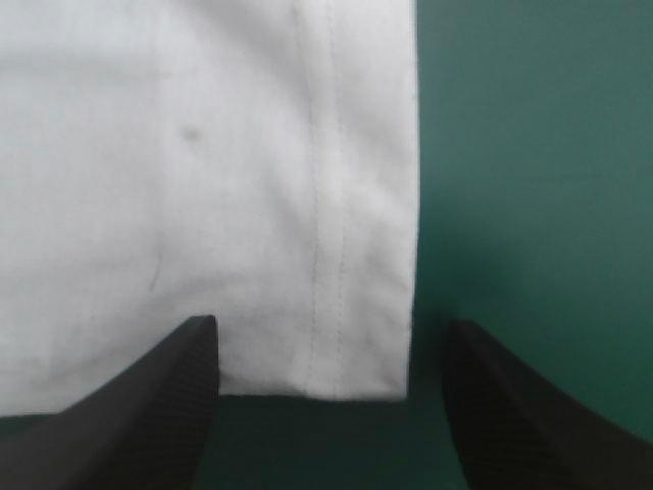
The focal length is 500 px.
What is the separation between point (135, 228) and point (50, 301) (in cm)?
2.7

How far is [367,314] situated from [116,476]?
0.213 ft

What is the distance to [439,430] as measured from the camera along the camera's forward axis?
0.13 meters

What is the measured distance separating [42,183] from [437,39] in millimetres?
92

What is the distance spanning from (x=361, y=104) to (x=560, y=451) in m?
0.07

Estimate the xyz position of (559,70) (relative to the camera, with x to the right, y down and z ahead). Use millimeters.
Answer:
(52, -34, 114)

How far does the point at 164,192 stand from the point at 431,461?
0.324 ft

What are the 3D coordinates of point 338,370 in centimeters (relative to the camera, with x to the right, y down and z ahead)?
(0.3, 3.6, 12.4)

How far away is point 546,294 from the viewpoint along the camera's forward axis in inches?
4.95

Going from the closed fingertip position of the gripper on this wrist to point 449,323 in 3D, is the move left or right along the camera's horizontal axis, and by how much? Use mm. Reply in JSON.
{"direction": "right", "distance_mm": 28}

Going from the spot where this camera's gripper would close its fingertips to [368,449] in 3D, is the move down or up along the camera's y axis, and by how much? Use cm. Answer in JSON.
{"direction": "down", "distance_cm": 2.9}

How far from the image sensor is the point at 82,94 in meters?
0.11

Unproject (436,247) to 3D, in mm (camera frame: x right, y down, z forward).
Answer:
(27, 6, 122)

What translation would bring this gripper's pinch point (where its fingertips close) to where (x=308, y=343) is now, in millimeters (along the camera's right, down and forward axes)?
(-5, -2, 1)

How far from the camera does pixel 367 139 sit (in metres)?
0.11

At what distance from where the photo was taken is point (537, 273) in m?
0.12

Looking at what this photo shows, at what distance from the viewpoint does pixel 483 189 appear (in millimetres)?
119

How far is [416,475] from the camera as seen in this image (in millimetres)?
137

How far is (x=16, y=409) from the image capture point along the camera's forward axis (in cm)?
12.4

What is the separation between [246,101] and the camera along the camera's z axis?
0.11 metres

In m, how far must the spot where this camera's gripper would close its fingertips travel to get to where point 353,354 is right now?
0.006

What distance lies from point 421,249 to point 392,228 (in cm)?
1.2
